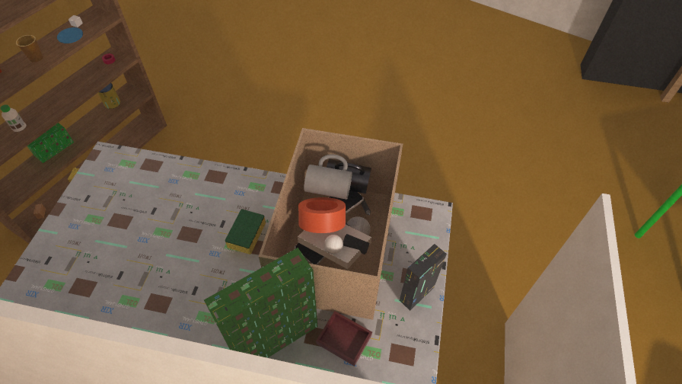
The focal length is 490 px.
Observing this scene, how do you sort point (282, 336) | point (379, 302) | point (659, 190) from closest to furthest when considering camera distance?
1. point (282, 336)
2. point (379, 302)
3. point (659, 190)

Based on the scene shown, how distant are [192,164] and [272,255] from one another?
0.490 meters

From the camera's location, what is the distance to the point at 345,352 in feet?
3.749

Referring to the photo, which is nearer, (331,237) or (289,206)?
(331,237)

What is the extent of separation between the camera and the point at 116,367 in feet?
2.443

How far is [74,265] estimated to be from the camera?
127.1 cm

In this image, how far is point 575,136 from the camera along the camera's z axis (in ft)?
8.439

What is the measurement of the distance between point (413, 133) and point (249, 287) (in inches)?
71.31

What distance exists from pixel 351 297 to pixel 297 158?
36.9cm

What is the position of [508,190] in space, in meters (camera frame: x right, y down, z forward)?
(0.802, -0.009, 2.364)

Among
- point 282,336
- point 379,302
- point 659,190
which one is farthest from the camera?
point 659,190

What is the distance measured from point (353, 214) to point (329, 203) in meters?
0.181

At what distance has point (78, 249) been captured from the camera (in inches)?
51.13

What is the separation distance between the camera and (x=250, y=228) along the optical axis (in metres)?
1.296

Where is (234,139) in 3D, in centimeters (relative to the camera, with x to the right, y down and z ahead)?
(-54.8, -27.3, 254.1)

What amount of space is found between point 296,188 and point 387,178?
253mm

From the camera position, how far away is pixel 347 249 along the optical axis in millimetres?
1147

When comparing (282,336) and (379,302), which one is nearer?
(282,336)

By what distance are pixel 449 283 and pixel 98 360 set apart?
158.1 cm

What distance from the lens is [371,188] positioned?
4.591 ft

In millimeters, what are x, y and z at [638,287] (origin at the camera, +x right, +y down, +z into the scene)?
(1250, 402, 2070)

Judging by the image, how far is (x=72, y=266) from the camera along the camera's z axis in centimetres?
127.0
